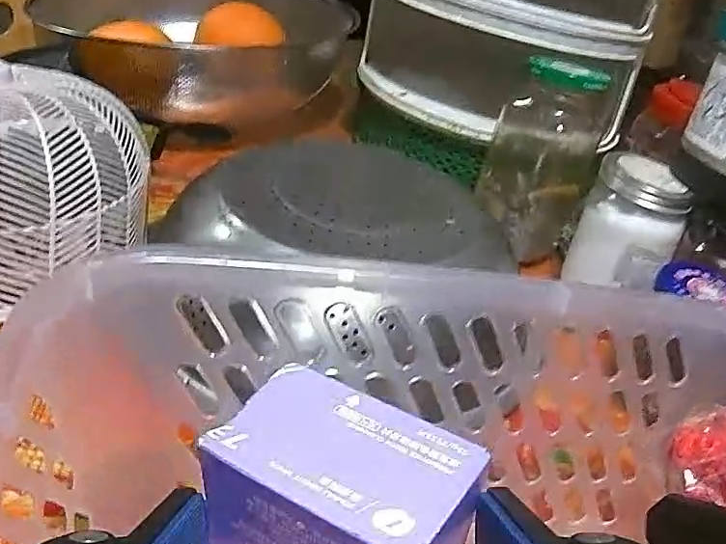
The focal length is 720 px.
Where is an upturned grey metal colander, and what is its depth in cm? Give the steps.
Position in the image: (341, 212)
Edge pixels: (183, 192), (485, 210)
Apparent span = √((485 - 183)² + (210 - 192)²) = 303 px
Physical span ≈ 17.4 cm
Distance = focal length × physical span / apparent span = 720 × 17.4 / 303 = 41.3 cm
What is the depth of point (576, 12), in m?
0.475
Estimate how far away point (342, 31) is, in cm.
60.2
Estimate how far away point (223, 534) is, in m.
0.149
